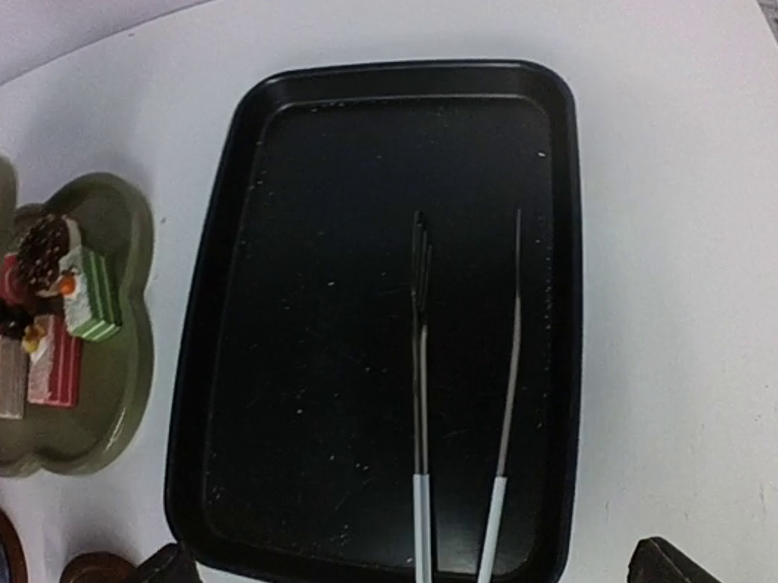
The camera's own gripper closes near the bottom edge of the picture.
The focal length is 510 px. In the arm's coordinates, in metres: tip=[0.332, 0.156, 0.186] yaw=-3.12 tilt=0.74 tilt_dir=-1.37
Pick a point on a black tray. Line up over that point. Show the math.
Black tray: at (288, 468)
Spot straight below the gripper: (469, 500)
Offset right in the picture ≈ -0.109 m
Offset up in the picture ≈ 0.017 m
Picture right, in the arm's axes = (cos(yaw), sin(yaw)) = (cos(-3.12), sin(-3.12)) = (-1.000, -0.022)
Picture up, in the arm's axes = (-sin(yaw), cos(yaw)) = (0.022, -1.000)
Move = offset right × picture right + offset up × picture up = -0.109 × (-1.000, -0.022) + 0.017 × (0.022, -1.000) = (0.109, -0.015) m
New position = tip + move = (0.332, 0.156) + (0.109, -0.015) = (0.441, 0.141) m
Distance to move = √(0.109² + (-0.015)²) = 0.110 m
Lined up before the move (within 0.02 m)? 0.110 ≥ 0.02, so no
